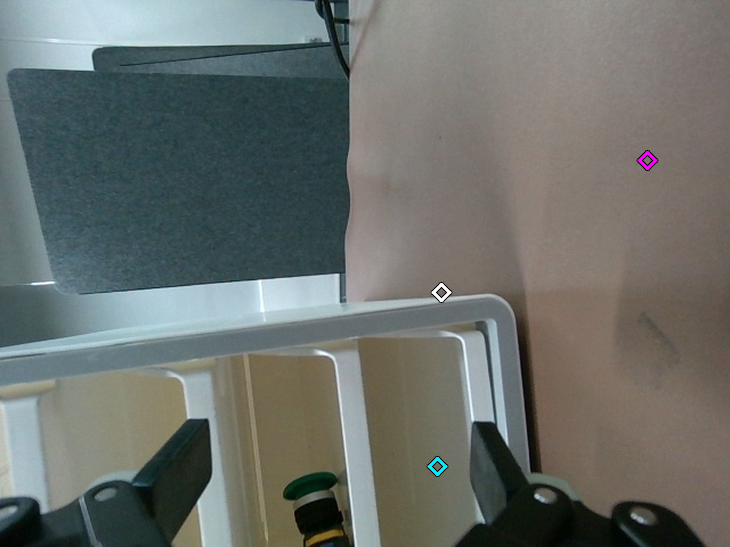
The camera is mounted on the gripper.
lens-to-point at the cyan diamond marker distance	24cm
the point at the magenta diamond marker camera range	15cm
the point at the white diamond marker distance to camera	32cm
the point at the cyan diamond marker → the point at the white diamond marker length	13cm
